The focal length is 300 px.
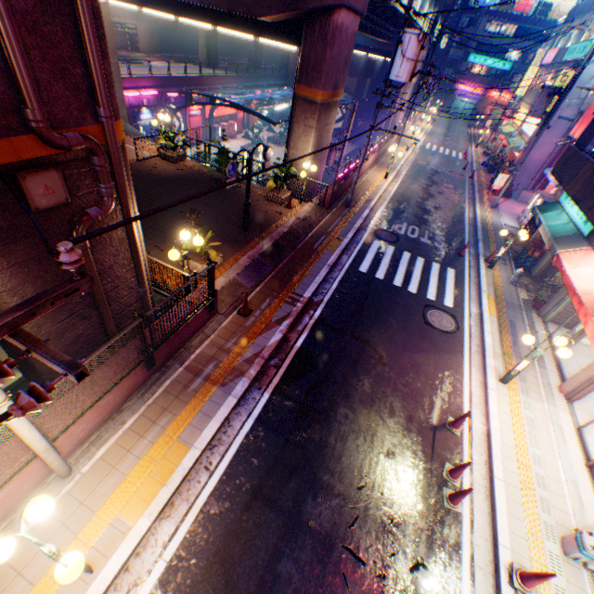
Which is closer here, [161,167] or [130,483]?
[130,483]

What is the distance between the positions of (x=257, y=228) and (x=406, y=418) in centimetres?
942

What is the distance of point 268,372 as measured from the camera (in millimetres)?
8273

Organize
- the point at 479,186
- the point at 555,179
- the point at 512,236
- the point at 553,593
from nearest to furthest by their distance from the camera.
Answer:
the point at 553,593 → the point at 555,179 → the point at 512,236 → the point at 479,186

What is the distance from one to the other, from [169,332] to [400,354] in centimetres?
701

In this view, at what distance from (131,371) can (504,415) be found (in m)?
9.72

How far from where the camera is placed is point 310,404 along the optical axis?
7.81m

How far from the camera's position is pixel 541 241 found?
1502 cm

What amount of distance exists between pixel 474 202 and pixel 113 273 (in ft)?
78.4

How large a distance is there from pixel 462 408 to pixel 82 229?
33.6 ft

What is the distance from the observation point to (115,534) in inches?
202

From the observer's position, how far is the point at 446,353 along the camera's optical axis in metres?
10.1

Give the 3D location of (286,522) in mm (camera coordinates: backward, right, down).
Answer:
(-5848, -210, 4431)

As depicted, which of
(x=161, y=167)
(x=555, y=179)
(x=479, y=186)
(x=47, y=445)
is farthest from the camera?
(x=479, y=186)

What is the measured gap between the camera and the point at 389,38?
1358 inches

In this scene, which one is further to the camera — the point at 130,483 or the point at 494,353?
the point at 494,353

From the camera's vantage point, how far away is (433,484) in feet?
22.5

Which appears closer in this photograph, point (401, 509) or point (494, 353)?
point (401, 509)

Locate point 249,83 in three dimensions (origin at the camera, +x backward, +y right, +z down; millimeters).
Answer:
(-42250, -6800, -30301)

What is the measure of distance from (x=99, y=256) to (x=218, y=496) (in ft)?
18.2

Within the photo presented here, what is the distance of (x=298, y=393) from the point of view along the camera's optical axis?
7.99 metres

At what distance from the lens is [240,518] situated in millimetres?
5766

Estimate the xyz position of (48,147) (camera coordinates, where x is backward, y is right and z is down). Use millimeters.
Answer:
(-4648, -3886, -2346)
